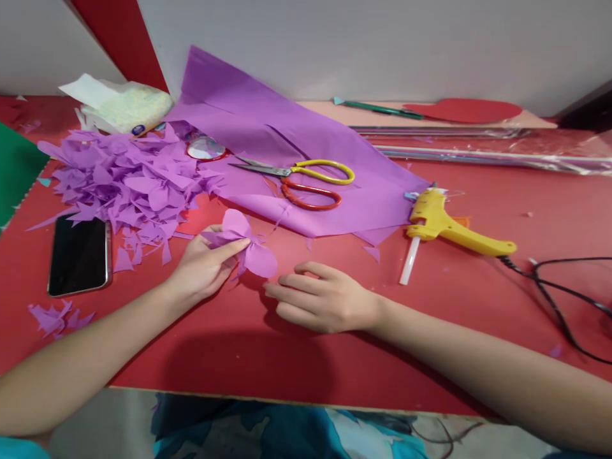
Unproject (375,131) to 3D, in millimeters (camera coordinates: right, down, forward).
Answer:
(104, -209, 370)

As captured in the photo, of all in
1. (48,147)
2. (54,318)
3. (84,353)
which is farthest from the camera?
(48,147)

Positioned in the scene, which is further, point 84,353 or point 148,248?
point 148,248

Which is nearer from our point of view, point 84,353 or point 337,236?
point 84,353

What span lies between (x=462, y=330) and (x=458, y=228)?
0.160 m

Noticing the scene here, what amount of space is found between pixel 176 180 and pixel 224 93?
0.858ft

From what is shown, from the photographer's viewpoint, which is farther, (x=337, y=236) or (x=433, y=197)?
(x=433, y=197)

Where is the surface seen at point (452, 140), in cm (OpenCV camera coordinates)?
(21.9, -18.6, 39.7)

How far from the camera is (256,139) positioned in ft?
1.044

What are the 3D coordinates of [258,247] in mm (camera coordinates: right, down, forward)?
(-52, 26, 215)

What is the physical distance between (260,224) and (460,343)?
246 mm

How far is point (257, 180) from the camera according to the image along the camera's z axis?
0.319 meters

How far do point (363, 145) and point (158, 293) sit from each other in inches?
15.56

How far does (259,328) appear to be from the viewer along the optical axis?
0.222 m

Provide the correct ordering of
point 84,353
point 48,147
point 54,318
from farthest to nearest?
point 48,147 → point 54,318 → point 84,353

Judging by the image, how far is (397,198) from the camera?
0.350 meters

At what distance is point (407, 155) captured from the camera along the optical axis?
0.384 metres

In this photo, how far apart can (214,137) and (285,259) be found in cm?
28.5

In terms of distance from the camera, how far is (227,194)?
27.0cm

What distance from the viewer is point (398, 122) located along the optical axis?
378 mm

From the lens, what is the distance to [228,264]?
0.225 m

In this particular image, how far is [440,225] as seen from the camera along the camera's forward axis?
0.314 meters

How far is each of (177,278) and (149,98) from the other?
430 mm
